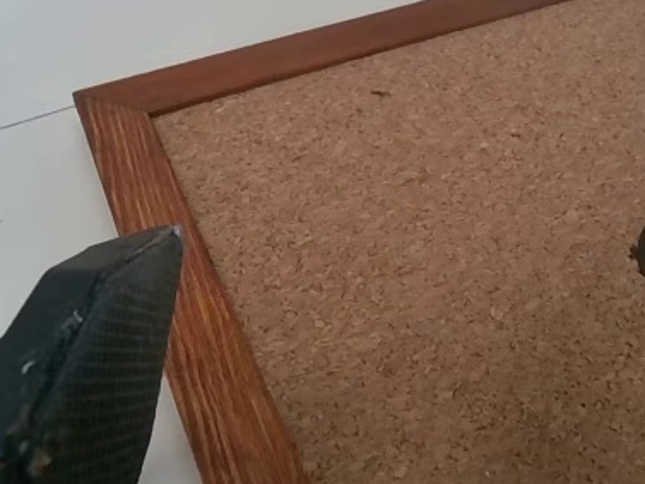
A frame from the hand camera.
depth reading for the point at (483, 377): 140 mm.
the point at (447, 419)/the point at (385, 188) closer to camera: The point at (447, 419).
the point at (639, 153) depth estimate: 179 mm.
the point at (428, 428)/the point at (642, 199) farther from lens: The point at (642, 199).
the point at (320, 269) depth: 158 mm.
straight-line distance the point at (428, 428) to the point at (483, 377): 16 mm.
